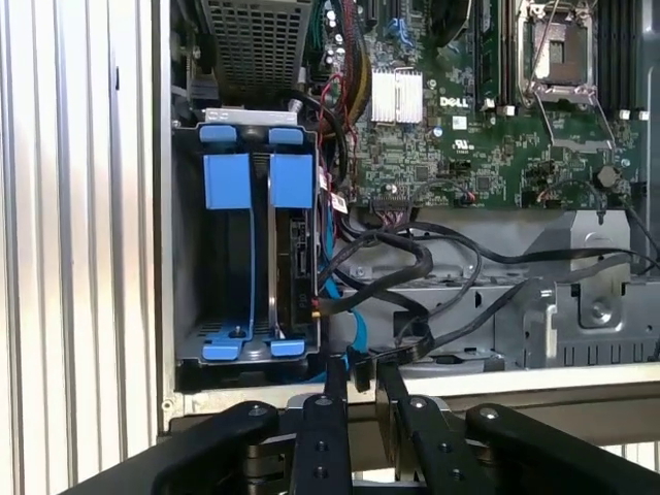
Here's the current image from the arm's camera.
In this photo, of the point at x=618, y=274 and the point at x=168, y=175, the one closer to the camera is the point at x=168, y=175.
Going straight from the point at x=618, y=274 to the point at x=507, y=272 covers 8.2 centimetres.
Checking the point at x=311, y=234 against the point at x=507, y=272, the one with less depth is the point at x=311, y=234.
The point at x=151, y=408 lies at roughly 33.4 centimetres from the camera.
The range from the camera to the point at x=97, y=264 is 32.9 centimetres.
The point at x=15, y=83 appears at a camera distance of 31.8 centimetres.
